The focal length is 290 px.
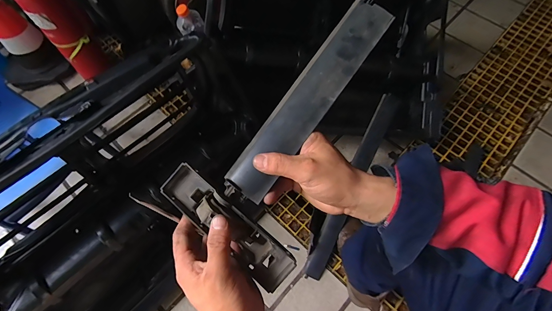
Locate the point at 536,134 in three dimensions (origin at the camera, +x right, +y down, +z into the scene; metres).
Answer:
(0.966, -0.079, 1.119)

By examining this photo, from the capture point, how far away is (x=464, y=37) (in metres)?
1.30

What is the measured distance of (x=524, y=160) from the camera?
107.1 cm

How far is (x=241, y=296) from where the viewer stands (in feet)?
0.94

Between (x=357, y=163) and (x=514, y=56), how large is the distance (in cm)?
96.1

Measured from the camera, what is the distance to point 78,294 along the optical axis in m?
0.74

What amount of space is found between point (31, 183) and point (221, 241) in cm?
67.4

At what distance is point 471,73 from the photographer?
1233mm

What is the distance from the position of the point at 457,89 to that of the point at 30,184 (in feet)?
4.85

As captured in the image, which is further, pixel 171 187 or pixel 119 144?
pixel 119 144

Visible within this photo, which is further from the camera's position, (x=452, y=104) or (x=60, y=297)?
(x=452, y=104)

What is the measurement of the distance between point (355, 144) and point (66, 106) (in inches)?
34.53

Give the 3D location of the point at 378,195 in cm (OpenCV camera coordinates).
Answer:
(11.3, 4.5, 32.6)

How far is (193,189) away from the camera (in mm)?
354

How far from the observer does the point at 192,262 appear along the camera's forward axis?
0.31 m

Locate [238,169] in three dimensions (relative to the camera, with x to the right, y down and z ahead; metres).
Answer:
(-0.046, 0.017, 0.346)

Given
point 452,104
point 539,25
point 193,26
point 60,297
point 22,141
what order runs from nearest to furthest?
point 22,141 → point 60,297 → point 193,26 → point 452,104 → point 539,25

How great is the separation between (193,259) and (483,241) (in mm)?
317

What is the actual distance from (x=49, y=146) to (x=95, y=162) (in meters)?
0.14

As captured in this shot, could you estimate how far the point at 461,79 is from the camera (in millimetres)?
1221

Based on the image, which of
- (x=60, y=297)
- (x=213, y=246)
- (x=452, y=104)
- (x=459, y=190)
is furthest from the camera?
(x=452, y=104)

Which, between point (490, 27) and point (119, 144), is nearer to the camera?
point (119, 144)

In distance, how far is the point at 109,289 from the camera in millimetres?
782
